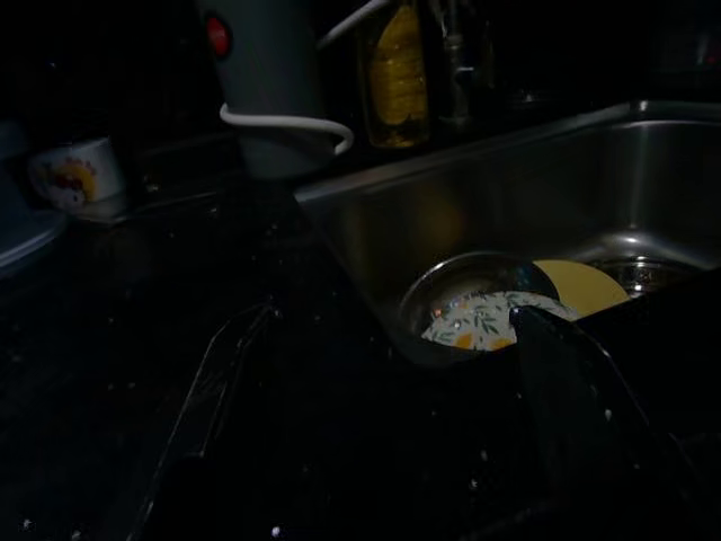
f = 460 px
<question>Estimate the distance that separates the yellow plate at pixel (579,285) and pixel (681,32). I need it in millimeters.</question>
<answer>477 millimetres</answer>
<question>Which is farther from the spot the photo was taken from, pixel (681,32) or the yellow plate at pixel (579,285)?</question>
<answer>Pixel (681,32)</answer>
<question>How far do you reckon pixel (661,244) is from pixel (6,234)? I need it in millimeters.</question>
<answer>796 millimetres</answer>
<question>Please report the distance between the lens and pixel (55,514). I need it in millimeters.</question>
<answer>166 millimetres</answer>
<question>Say how far pixel (55,514) is from pixel (281,74). I need it in millimeters.</question>
<answer>443 millimetres</answer>
<question>How far from pixel (631,304) is pixel (228,395)? I need it in millimeters.</question>
<answer>196 millimetres</answer>
